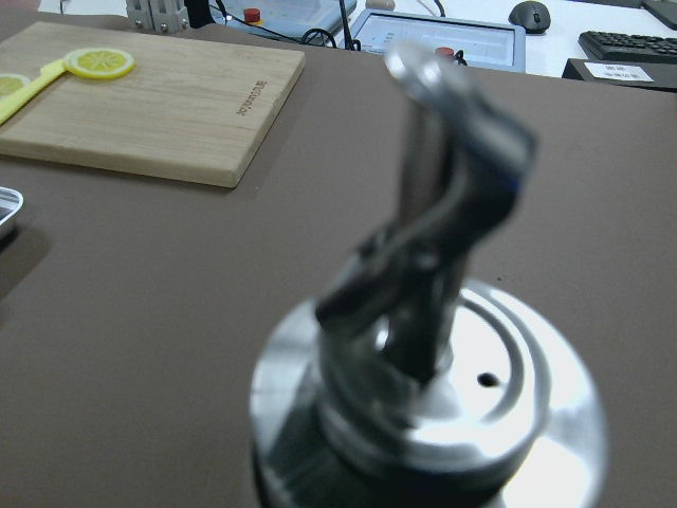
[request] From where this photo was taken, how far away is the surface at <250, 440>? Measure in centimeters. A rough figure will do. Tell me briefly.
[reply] That's 24 cm.
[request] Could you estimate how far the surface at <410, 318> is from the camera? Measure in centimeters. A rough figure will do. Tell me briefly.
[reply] Its depth is about 16 cm.
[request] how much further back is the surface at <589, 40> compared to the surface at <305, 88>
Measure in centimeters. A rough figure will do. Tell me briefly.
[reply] By about 36 cm.
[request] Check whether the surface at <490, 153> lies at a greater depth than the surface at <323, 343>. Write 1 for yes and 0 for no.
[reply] 0
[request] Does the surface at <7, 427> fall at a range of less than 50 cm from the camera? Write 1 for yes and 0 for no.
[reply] 1
